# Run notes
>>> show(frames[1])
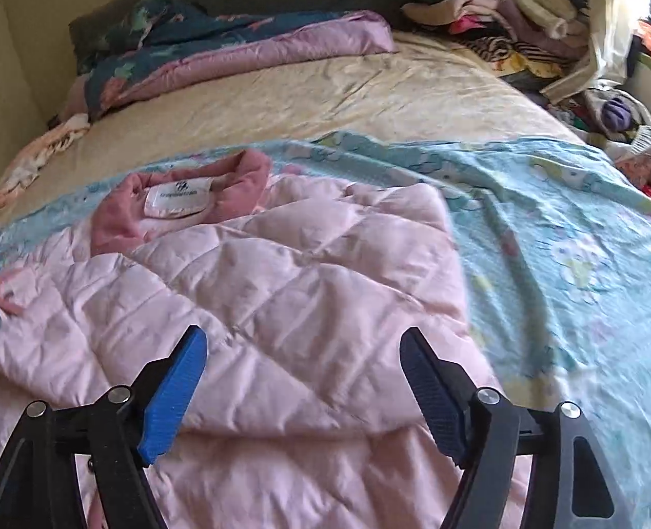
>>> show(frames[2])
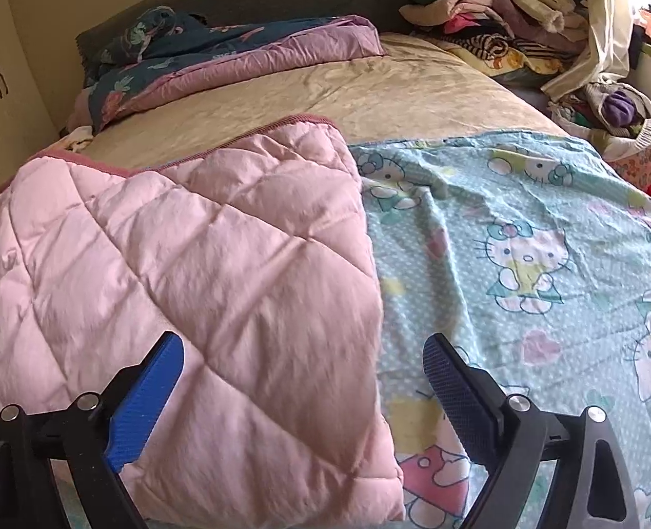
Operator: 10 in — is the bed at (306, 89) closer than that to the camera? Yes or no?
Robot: No.
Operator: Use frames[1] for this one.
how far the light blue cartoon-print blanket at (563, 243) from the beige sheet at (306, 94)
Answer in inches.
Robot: 23.1
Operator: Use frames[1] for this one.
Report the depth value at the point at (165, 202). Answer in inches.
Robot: 13.3
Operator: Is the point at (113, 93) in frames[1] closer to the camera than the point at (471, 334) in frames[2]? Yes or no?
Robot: No.
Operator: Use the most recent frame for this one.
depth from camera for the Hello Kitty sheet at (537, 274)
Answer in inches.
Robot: 8.8
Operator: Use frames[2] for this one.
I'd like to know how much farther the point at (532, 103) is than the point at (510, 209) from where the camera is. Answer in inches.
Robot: 29.1
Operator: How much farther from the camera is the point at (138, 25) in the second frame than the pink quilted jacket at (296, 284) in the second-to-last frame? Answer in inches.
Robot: 26.2
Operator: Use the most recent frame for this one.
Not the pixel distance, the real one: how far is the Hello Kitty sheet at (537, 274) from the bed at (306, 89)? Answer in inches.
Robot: 26.4
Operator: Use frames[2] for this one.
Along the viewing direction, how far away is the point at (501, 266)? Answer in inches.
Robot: 9.3
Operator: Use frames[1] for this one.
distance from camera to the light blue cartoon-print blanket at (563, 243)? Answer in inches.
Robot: 10.3
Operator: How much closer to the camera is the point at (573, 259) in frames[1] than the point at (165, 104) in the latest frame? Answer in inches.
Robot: 26.7
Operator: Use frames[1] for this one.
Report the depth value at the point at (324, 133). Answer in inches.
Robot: 18.2
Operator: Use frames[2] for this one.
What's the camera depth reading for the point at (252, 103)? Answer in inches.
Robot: 26.5
